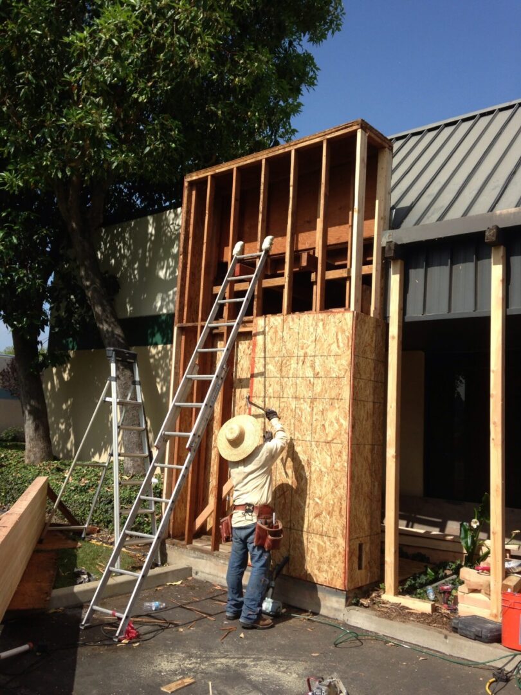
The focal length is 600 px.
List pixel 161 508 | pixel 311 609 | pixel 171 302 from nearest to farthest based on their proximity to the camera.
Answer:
pixel 311 609, pixel 161 508, pixel 171 302

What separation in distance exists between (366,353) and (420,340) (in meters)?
2.90

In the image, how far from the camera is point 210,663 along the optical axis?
546cm

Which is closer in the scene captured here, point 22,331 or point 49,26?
point 49,26

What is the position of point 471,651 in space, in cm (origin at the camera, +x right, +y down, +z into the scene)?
(200, 287, 563)

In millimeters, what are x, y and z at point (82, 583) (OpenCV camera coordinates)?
(-2230, 2956, 7477)

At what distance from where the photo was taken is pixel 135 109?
10.8 metres

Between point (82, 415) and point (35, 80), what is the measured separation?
700cm

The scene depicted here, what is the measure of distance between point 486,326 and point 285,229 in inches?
127

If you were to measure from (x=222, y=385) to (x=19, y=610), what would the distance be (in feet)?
11.0

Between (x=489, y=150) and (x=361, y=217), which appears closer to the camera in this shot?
(x=361, y=217)

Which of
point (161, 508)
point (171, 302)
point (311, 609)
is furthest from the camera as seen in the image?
point (171, 302)

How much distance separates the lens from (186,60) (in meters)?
10.0

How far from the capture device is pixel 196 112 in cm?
1180

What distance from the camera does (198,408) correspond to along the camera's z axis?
8969 mm

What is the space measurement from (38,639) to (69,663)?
28.5 inches

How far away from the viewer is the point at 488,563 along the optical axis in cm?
707

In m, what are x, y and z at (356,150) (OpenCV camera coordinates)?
(1.20, -2.46, 7.43)

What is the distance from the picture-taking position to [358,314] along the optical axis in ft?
23.1

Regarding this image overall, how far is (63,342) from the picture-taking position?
14.3 m

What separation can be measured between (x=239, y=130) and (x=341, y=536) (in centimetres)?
861

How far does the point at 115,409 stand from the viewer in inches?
328

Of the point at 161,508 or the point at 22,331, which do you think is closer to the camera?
the point at 161,508
